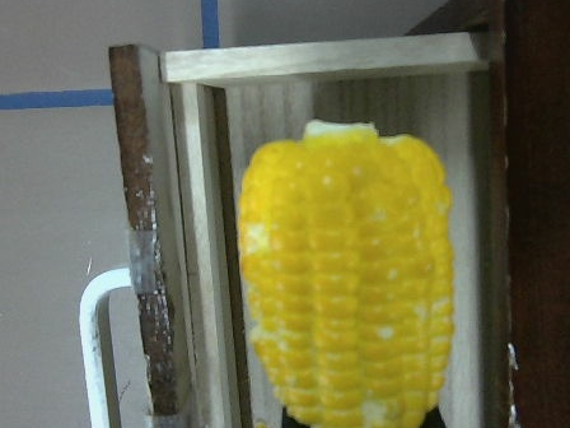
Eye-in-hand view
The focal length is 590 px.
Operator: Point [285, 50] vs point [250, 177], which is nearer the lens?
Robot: Point [250, 177]
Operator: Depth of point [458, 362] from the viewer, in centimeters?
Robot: About 25.8 cm
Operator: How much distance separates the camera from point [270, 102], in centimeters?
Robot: About 24.3 cm
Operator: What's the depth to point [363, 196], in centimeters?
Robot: About 11.2 cm
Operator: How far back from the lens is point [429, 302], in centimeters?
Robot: About 11.8 cm
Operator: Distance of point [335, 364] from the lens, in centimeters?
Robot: About 11.7 cm
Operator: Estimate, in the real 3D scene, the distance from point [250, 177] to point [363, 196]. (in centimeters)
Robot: About 2.5 cm
